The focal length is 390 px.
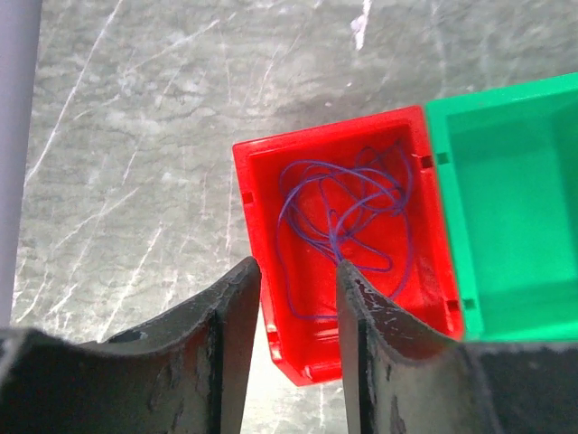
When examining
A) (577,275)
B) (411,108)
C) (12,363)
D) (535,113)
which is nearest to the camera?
(12,363)

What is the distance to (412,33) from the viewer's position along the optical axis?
0.994 ft

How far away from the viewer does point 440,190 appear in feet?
0.750

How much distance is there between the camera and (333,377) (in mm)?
279

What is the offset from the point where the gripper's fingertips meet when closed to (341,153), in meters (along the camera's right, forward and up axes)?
(0.035, 0.134, 0.065)

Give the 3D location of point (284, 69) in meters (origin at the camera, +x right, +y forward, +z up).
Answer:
(-0.004, 0.320, 0.121)

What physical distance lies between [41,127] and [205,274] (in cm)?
19.5

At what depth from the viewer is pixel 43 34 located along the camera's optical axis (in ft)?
1.155

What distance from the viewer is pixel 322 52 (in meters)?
0.315

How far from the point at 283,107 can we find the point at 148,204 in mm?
142

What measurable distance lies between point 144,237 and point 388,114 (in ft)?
0.750

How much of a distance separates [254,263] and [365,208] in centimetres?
18.7

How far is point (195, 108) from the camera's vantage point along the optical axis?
0.333 metres

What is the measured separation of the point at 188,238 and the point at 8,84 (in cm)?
21.0

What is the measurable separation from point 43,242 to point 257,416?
0.243 meters

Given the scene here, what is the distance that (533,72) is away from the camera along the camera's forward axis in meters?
0.290

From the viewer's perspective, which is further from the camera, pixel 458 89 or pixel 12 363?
pixel 458 89

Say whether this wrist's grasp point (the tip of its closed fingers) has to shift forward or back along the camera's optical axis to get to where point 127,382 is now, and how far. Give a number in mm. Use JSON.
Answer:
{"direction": "back", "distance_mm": 102}

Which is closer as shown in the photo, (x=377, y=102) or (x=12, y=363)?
(x=12, y=363)

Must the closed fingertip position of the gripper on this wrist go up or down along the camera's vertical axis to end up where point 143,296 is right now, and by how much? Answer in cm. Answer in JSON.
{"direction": "down", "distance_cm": 5.0}

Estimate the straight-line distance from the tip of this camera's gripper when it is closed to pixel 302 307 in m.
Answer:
0.170

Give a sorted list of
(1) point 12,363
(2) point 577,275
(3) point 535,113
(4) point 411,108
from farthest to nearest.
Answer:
1. (2) point 577,275
2. (3) point 535,113
3. (4) point 411,108
4. (1) point 12,363

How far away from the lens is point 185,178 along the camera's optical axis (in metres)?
0.336

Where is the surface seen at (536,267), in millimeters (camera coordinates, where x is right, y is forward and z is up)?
(194, 291, -39)

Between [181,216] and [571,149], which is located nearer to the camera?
[571,149]

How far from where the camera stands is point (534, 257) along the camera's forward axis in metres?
0.291

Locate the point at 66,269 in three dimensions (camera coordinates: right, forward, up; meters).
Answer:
(-0.197, 0.356, -0.047)
